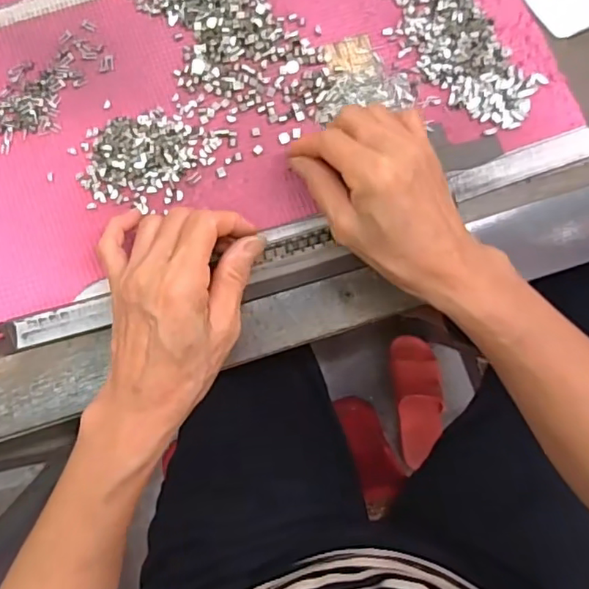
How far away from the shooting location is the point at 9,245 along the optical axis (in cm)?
35.1

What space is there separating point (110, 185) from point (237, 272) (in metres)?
0.115

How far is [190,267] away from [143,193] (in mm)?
96

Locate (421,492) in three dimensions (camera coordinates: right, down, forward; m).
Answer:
(0.121, 0.189, 0.600)

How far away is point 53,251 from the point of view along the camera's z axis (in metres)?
0.355

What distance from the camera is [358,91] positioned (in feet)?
1.266

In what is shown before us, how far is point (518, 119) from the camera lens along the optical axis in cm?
39.5

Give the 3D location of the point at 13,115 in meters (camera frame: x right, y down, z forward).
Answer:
(-0.198, -0.126, 0.358)

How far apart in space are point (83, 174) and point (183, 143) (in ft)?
0.236

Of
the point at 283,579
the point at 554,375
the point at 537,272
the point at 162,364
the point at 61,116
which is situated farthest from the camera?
the point at 283,579

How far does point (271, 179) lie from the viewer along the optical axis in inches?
14.85

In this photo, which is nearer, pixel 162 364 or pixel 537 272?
pixel 162 364

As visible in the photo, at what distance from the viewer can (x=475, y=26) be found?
1.298 ft

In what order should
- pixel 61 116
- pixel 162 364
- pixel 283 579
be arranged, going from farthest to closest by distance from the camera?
1. pixel 283 579
2. pixel 61 116
3. pixel 162 364

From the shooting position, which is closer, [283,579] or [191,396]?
[191,396]

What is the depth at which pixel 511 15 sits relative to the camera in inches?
15.98

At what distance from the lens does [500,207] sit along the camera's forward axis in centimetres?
40.3

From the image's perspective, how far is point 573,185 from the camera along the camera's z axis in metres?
0.406

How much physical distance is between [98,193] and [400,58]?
0.235m

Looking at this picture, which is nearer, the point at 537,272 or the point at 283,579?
the point at 537,272

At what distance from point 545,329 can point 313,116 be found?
0.645ft

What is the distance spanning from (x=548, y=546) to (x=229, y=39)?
1.570ft

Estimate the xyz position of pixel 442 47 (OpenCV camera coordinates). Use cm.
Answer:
(10.4, -17.9, 39.1)
